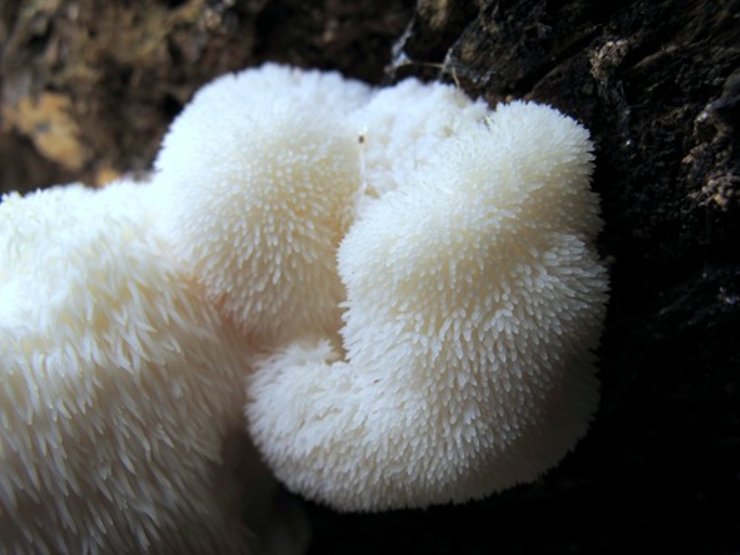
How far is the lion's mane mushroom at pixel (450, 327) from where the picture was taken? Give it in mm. 170
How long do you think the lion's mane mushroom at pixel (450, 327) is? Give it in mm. 95
